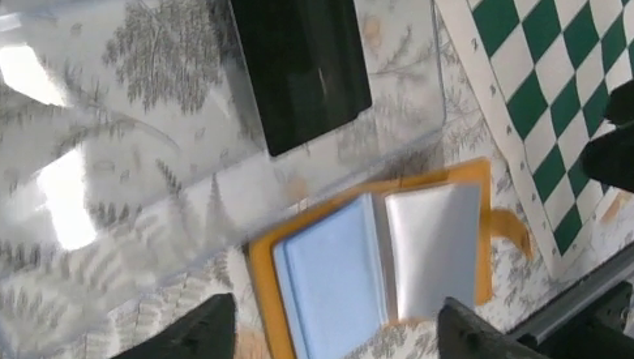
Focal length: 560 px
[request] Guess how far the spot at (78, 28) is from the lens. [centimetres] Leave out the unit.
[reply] 21.9
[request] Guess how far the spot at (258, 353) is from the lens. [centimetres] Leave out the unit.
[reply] 30.7
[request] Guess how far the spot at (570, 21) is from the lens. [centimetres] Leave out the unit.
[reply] 40.9
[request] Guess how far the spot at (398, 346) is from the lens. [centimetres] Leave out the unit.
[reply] 38.1
